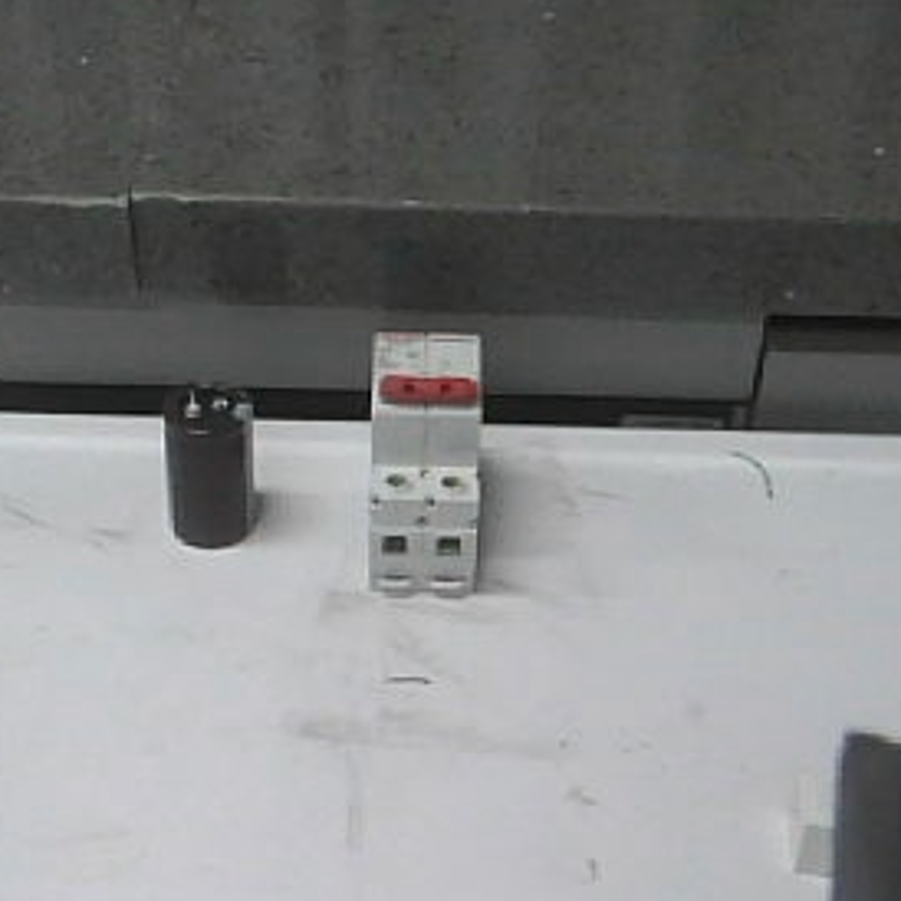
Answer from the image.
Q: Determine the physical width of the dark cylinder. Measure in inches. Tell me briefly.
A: The dark cylinder: about 1.1 in.
